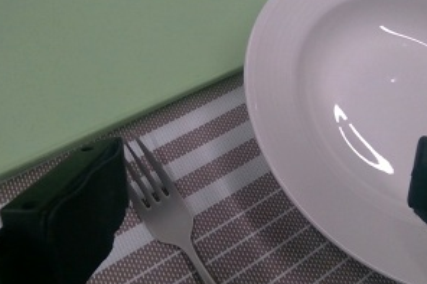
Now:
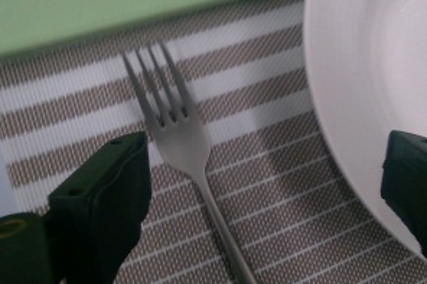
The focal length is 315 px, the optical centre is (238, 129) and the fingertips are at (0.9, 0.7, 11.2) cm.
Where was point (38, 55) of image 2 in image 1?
[36, 167]
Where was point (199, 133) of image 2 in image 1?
[181, 206]
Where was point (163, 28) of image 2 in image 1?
[136, 126]
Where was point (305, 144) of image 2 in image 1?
[275, 199]
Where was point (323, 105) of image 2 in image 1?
[275, 161]
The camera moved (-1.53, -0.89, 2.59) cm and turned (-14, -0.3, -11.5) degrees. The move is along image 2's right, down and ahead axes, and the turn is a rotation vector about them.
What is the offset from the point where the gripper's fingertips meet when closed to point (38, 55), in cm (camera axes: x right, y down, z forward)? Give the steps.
Match in image 1: (36, 167)
Lens distortion: small
Without the rotation = (36, 167) rotated by (14, 0.3, 11.5) degrees = (39, 49)
Parallax in y = 49 - 55 = -6 px, too small to triangulate
Depth by eye ≈ 14.5 cm
Right of the camera = (x - centre x) · depth / focal length = (38 - 238) · 14.5 / 315 = -9.2 cm
Down from the camera = (y - centre y) · depth / focal length = (55 - 129) · 14.5 / 315 = -3.4 cm
Offset = (right, down, depth) - fingertips = (-9.2, -3.4, 14.5) - (0.9, 0.7, 11.2) = (-10.1, -4.1, 3.3) cm
Between the fingers? no
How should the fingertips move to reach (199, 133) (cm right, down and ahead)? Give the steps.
Match in image 1: (181, 206)
Lens distortion: small
Without the rotation = (181, 206) rotated by (14, 0.3, 11.5) degrees = (178, 116)
Parallax in x = 178 - 199 = -21 px
Pixels from centre = 178 - 238 = -60 px
Depth = (focal length · move right - pixels from centre · move ahead) / parallax = (315 · (-1.53) - (-60) · 2.59) / (-21) = (-481.95 - (-155.4)) / (-21) = -326.55 / (-21) = 15.6 cm
Right of the camera = (x - centre x) · depth / focal length = (199 - 238) · 15.6 / 315 = -1.9 cm
Down from the camera = (y - centre y) · depth / focal length = (133 - 129) · 15.6 / 315 = 0.2 cm
Offset = (right, down, depth) - fingertips = (-1.9, 0.2, 15.6) - (0.9, 0.7, 11.2) = (-2.8, -0.5, 4.4) cm
Between the fingers? no
